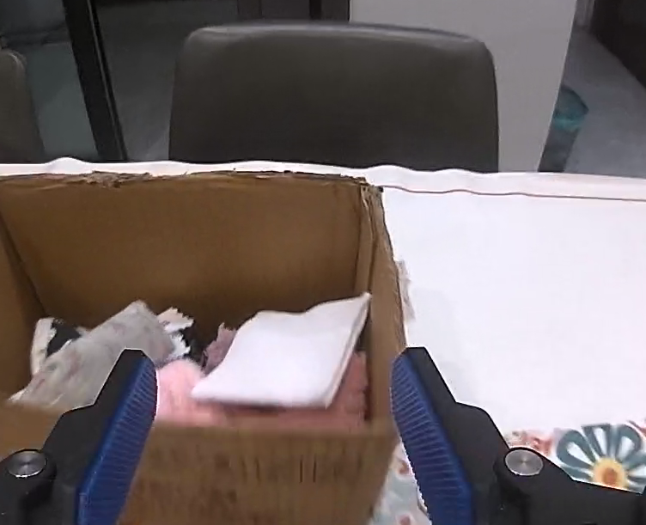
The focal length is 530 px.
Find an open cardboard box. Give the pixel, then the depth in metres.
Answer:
(265, 464), 0.185 metres

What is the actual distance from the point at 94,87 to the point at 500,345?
1463 millimetres

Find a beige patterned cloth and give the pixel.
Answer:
(102,352)

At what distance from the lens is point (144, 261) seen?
311 millimetres

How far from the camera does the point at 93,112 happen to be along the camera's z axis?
1.50 metres

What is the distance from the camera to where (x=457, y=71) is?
0.55 meters

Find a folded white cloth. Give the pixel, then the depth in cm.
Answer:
(291, 361), 24.8 cm

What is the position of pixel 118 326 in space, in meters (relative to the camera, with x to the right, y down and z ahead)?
(-0.105, 0.034, 0.257)

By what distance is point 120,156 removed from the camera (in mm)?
1646

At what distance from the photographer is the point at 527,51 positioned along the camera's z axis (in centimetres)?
123.9

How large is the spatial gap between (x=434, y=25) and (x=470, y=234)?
93.4 cm

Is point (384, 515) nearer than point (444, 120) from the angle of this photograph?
Yes

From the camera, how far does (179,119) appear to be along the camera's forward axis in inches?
22.59

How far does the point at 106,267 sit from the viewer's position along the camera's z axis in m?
0.31

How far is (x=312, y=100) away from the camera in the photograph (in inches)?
22.23

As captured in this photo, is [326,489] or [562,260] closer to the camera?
[326,489]

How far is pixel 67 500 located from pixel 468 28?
4.452ft

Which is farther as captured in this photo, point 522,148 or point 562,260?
point 522,148

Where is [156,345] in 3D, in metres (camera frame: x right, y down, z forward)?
(-0.086, 0.045, 0.265)

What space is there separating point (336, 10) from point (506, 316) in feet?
3.37
